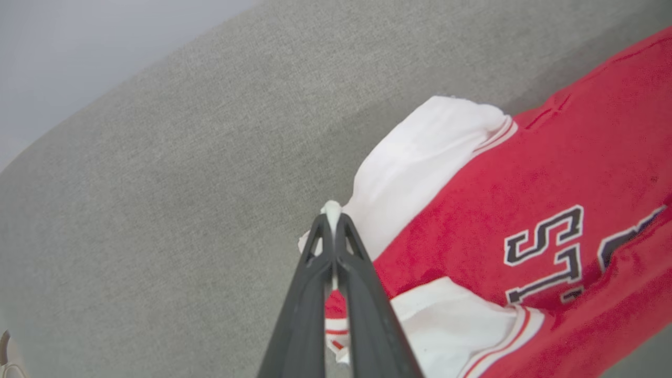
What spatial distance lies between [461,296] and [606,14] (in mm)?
285

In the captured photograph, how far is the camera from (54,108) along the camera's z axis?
230mm

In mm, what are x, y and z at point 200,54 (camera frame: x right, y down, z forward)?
(-116, -111, 225)

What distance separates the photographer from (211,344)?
20.1cm

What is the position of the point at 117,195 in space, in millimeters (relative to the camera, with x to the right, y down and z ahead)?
(-183, 13, 216)

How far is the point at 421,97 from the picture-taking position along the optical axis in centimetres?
20.5

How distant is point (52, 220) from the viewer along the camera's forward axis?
21.8 centimetres

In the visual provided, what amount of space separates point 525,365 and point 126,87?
1.306 feet

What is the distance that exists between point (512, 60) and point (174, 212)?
30.8 centimetres

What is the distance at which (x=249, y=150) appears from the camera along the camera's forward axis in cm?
21.1

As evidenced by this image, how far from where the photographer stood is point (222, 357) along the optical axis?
0.657 feet

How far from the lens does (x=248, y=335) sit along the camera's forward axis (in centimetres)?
20.0

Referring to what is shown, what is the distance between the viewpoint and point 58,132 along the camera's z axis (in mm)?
226

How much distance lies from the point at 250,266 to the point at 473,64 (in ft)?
0.804

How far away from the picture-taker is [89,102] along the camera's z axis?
0.746 feet

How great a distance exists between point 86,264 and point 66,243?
0.027 metres

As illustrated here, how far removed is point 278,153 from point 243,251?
0.274 ft

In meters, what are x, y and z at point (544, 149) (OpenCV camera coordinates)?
(0.169, -0.024, 0.197)
